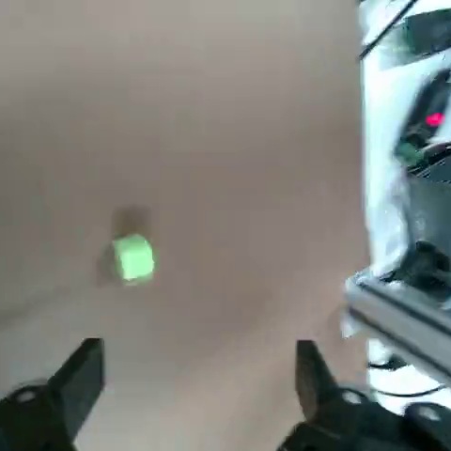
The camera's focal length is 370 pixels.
Operator: Locate the green cube with one point.
Robot: [133, 258]
